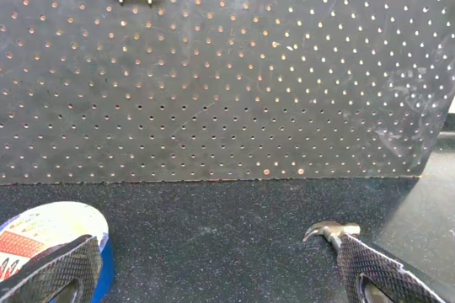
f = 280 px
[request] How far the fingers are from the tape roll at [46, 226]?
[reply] About 226 mm.
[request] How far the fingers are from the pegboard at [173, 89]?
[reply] About 249 mm.
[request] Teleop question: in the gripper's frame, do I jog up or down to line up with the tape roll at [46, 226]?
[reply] Down.
